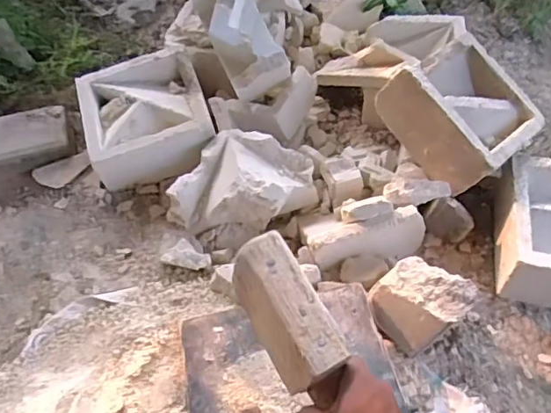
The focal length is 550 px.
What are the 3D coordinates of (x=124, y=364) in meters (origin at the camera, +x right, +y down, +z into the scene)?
(-0.187, 0.195, 0.684)

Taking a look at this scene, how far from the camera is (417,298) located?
70.9 cm

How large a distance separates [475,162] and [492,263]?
0.543ft

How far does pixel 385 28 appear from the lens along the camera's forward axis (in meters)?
1.04

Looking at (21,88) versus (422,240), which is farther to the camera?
(21,88)

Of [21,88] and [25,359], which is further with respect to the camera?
[21,88]

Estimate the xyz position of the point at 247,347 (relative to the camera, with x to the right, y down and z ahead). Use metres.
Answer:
(-0.035, 0.176, 0.688)

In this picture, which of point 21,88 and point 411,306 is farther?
point 21,88

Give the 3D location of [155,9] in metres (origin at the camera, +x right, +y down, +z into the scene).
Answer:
(-0.286, -0.470, 1.318)

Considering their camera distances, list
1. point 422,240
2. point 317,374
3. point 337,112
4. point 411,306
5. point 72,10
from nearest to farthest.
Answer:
point 317,374
point 411,306
point 422,240
point 337,112
point 72,10

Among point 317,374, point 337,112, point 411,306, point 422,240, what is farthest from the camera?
point 337,112

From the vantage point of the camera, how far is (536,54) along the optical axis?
1.15m

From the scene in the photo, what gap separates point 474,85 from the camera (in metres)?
0.91

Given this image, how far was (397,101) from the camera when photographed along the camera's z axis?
2.710 feet

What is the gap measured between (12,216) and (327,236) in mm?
533

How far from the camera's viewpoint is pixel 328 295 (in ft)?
2.38

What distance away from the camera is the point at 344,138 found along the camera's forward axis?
1.03 metres

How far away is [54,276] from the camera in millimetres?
831

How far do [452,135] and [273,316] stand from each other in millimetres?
433

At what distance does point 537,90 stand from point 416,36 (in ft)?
0.86

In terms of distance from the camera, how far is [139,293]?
0.80 metres

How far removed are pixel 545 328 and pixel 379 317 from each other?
24.4cm

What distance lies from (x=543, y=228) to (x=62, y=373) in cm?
67.5
